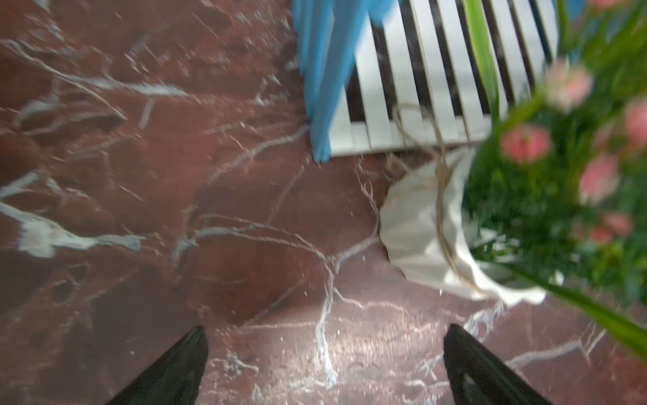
Measured from the camera, the closer of pixel <577, 213> and pixel <239, 293> is pixel <577, 213>.
Pixel <371, 295> lies at roughly 0.19 meters from the camera.
In the depth comparison of pixel <124, 64> and pixel <479, 126>, the closer one is pixel <124, 64>.
From where the picture was taken, pixel <111, 63> is about 0.17 meters away.
Measured from the camera, pixel <76, 248> is 0.15 meters away.
